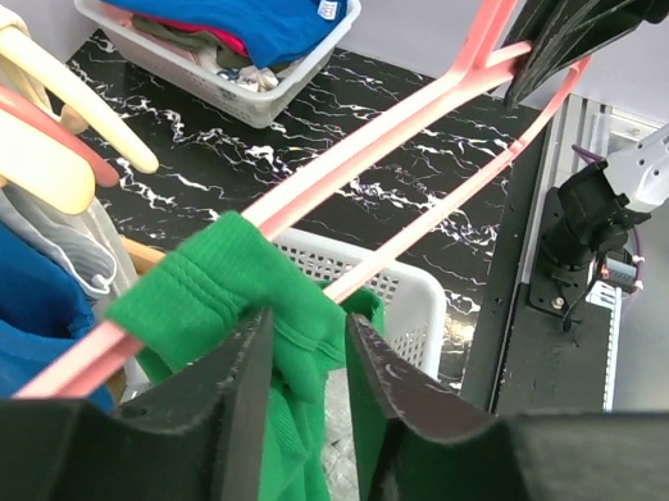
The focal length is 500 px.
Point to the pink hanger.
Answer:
(418, 112)

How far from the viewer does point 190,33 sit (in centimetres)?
63.7

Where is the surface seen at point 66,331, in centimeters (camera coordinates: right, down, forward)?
(-16.1, 4.9, 29.2)

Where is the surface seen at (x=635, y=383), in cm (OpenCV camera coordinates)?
(35.8, 15.9, 60.0)

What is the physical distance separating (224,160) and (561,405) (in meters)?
0.532

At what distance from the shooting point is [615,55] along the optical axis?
77.7 centimetres

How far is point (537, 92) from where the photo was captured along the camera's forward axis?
83.9 cm

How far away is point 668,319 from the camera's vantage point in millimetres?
649

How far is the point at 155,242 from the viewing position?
0.630 meters

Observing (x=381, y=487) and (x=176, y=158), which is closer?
(x=381, y=487)

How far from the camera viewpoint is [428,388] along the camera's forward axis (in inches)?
3.46

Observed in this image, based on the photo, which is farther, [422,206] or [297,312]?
[422,206]

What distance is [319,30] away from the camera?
0.716 meters

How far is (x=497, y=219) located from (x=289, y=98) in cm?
34.8

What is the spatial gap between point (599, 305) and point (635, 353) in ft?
0.226

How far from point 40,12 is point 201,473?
831 mm

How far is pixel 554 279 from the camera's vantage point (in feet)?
2.130

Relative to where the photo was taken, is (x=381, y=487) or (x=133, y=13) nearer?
(x=381, y=487)
